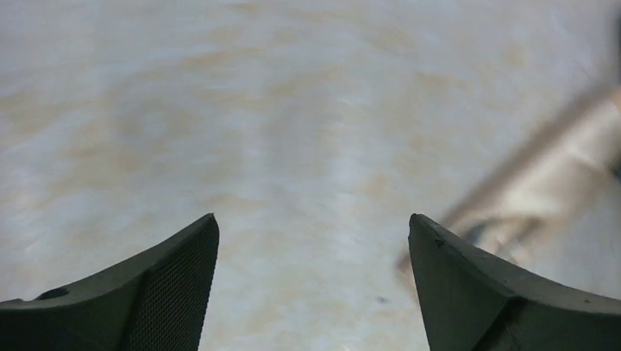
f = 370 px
Comparing the surface at [569, 72] with the surface at [320, 14], the nearer to the camera is the surface at [320, 14].
Comparing the surface at [526, 242] with the surface at [293, 85], the nearer to the camera is the surface at [293, 85].
Comparing the surface at [242, 230] with the surface at [415, 328], the nearer to the camera is the surface at [242, 230].
Judging by eye, the surface at [603, 19] is 12.8 inches from the camera.
Measured point to point, the surface at [293, 85] and the surface at [415, 328] are 9.1 inches apart.
The distance from the surface at [569, 72] to the surface at [242, 230] is 12.3 inches.
